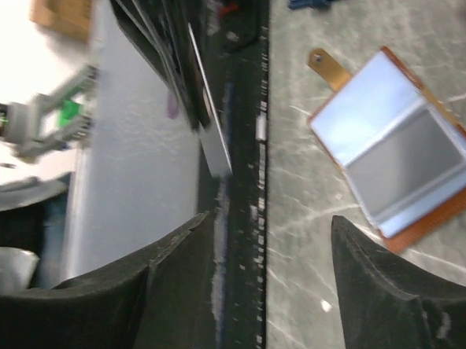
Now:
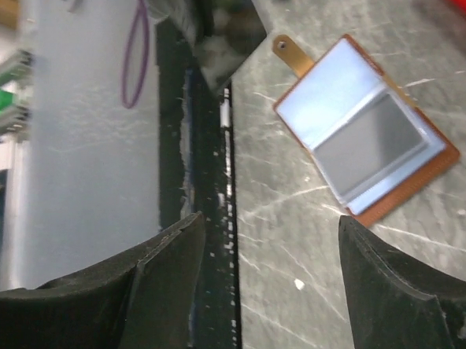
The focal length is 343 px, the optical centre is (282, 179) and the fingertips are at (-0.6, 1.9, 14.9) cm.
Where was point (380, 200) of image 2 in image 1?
[414, 223]
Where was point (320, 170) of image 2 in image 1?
[352, 188]
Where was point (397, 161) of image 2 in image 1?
[435, 182]
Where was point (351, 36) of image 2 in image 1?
[389, 48]
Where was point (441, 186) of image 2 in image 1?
out of view
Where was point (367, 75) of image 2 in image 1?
[405, 88]
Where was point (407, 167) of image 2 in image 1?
[445, 189]
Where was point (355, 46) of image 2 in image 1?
[392, 59]
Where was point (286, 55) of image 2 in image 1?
[321, 68]
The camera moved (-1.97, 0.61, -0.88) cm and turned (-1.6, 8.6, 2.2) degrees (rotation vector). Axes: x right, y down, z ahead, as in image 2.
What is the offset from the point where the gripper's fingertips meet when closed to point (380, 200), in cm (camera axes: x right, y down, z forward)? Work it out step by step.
In image 1: (414, 223)
Lens distortion: small
Without the rotation = (414, 223) rotated by (1.6, -8.6, -2.2) degrees = (359, 208)
Parallax in x = 359 − 380 = -21 px
Pixels from centre = 359 − 282 = 77 px
Depth = (focal length × move right − pixels from centre × move ahead) / parallax = (343 × (-1.97) − 77 × (-0.88)) / (-21) = (-675.71 − (-67.76)) / (-21) = -607.95 / (-21) = 29.0 cm
Right of the camera = (x − centre x) × depth / focal length = (380 − 282) × 29.0 / 343 = 8.3 cm
Down from the camera = (y − centre y) × depth / focal length = (200 − 179) × 29.0 / 343 = 1.8 cm
From the fingertips = (right, down, depth) − fingertips = (8.3, 1.8, 29.0) − (-0.6, 1.9, 14.9) = (8.9, -0.1, 14.1) cm
Between the fingers? no
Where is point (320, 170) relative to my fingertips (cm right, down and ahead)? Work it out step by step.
In image 1: (352, 188)
Lens distortion: small
Without the rotation = (352, 188) rotated by (1.6, -8.6, -2.2) degrees = (300, 177)
Parallax in x = 300 − 320 = -20 px
Pixels from centre = 300 − 282 = 18 px
Depth = (focal length × move right − pixels from centre × move ahead) / parallax = (343 × (-1.97) − 18 × (-0.88)) / (-20) = (-675.71 − (-15.84)) / (-20) = -659.87 / (-20) = 33.0 cm
Right of the camera = (x − centre x) × depth / focal length = (320 − 282) × 33.0 / 343 = 3.7 cm
Down from the camera = (y − centre y) × depth / focal length = (170 − 179) × 33.0 / 343 = -0.9 cm
From the fingertips = (right, down, depth) − fingertips = (3.7, -0.9, 33.0) − (-0.6, 1.9, 14.9) = (4.3, -2.8, 18.1) cm
Between the fingers? no
